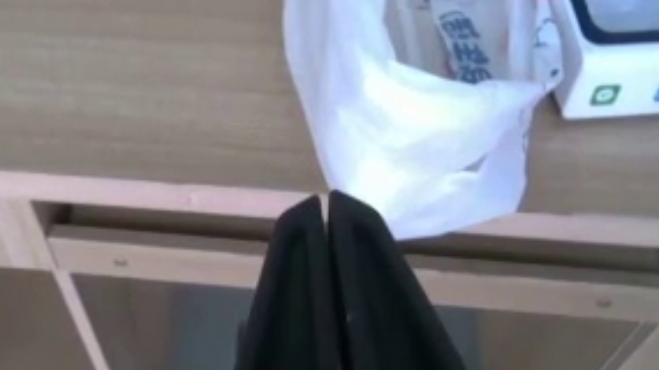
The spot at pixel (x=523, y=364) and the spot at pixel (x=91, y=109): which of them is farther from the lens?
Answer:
spot at pixel (x=523, y=364)
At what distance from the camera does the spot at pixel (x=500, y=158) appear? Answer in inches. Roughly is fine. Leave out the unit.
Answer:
20
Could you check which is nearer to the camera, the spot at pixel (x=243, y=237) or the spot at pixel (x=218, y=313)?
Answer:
spot at pixel (x=243, y=237)
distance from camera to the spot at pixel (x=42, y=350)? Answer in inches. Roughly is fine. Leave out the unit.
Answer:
42
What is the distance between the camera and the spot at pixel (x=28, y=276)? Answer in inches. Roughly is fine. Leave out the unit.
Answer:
45
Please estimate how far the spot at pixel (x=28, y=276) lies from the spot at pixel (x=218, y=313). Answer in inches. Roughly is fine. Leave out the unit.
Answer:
13
